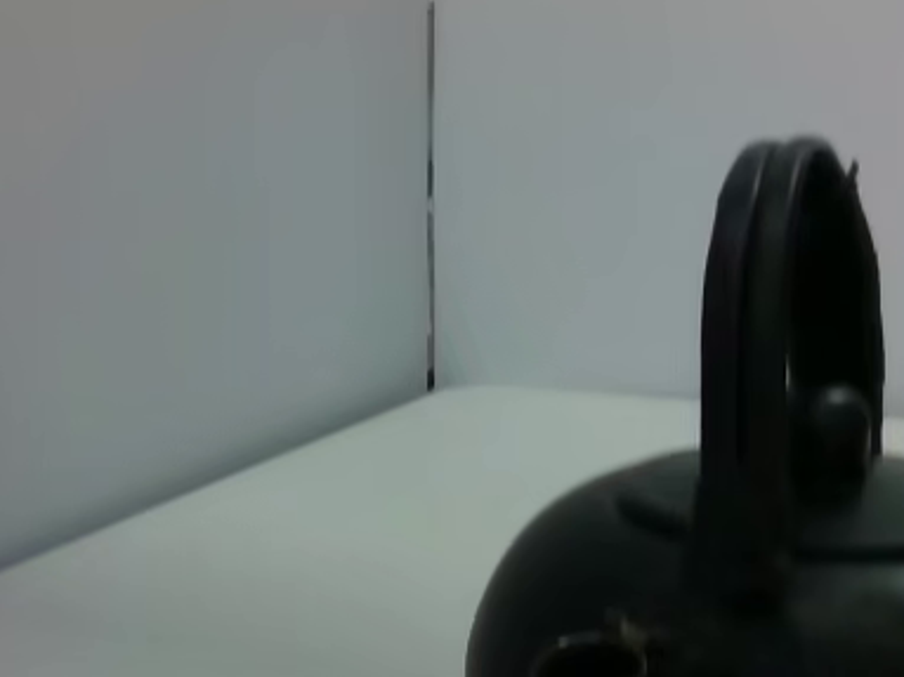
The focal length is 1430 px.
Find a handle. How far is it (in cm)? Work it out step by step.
Position in the image: (798, 196)
Opposite edges: (777, 598), (806, 139)
Apparent size = sqrt((806 - 777)^2 + (598 - 139)^2) = 460 px
Actual size: about 8.5 cm
Depth = focal length * actual size / apparent size = 1430 * 8.5 / 460 = 26.4 cm
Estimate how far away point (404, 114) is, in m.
0.733
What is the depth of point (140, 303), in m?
0.582
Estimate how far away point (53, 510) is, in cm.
55.8
